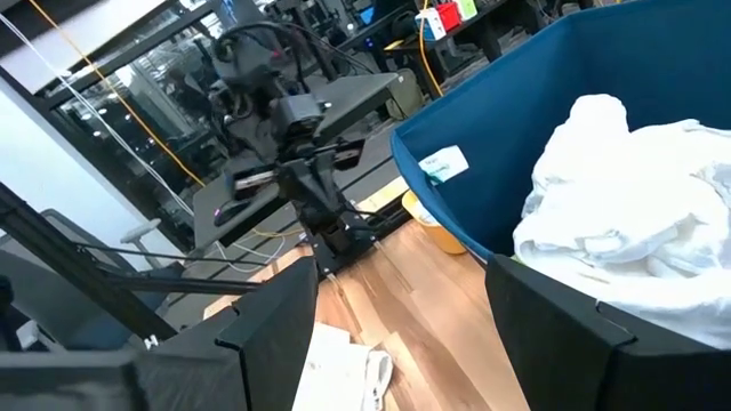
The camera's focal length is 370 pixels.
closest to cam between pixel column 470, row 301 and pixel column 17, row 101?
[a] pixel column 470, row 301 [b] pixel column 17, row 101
a
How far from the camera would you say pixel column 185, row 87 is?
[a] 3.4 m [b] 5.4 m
a
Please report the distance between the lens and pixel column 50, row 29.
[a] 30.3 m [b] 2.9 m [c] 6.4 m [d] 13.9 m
b
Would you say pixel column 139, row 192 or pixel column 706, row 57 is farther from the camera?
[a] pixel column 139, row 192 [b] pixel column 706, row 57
a
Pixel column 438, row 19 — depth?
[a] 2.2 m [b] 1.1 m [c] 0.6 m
a
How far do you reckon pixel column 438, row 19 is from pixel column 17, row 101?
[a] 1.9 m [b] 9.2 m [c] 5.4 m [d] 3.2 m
d
